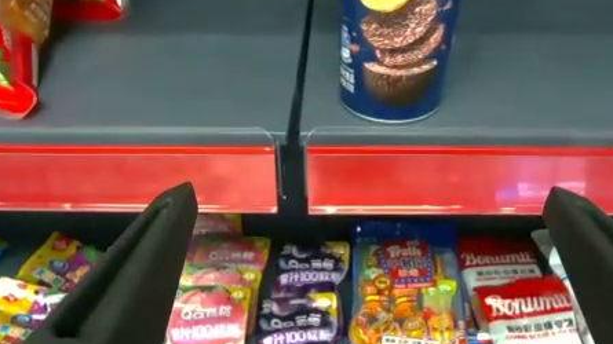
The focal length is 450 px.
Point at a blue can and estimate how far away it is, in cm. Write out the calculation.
Pixel: (398, 35)
Edges: (340, 44), (451, 44)
Size in the image = 451 − 340 = 111 px
Real size ≈ 6.0 cm
Distance from the camera = focal length × real size / size in the image = 450 × 6.0 / 111 = 24.3 cm
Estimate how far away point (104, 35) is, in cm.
35.8
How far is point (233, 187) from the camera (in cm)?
26.7
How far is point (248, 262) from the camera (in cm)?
67.9
